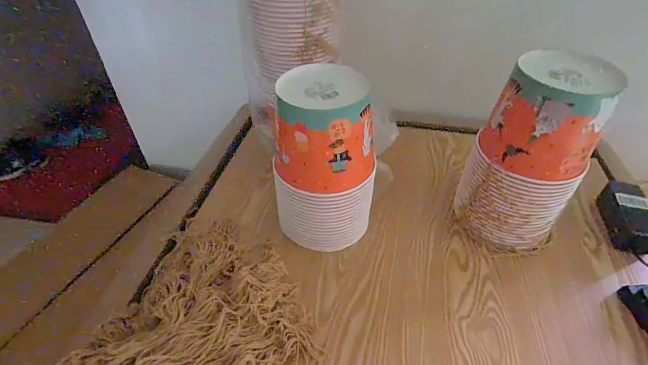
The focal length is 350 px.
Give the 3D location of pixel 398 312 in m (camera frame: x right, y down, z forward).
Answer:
(0.111, 0.194, 0.524)

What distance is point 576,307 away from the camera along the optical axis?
523 millimetres

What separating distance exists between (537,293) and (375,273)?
247 mm

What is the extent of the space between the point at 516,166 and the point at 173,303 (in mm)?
512

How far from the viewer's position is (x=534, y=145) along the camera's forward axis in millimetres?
479

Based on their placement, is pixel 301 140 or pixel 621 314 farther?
pixel 621 314

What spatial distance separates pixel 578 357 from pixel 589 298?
4.20 inches

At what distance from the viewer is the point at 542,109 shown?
453mm

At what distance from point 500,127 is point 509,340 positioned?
304mm

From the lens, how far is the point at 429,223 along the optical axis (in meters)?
0.647

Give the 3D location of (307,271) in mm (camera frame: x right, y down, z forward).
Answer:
(-27, 144, 569)

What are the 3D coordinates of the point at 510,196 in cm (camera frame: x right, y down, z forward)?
(28.2, 2.1, 53.2)

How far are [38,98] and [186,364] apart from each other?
35.8 centimetres

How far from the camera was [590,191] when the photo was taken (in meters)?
0.683

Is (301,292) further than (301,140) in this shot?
Yes

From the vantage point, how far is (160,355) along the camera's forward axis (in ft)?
1.374

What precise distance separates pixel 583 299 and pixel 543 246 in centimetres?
9.8

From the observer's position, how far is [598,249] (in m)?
0.605

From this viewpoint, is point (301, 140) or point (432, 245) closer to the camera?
point (301, 140)

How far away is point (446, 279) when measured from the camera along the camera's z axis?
0.563 meters

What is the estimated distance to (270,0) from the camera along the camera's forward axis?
576 millimetres
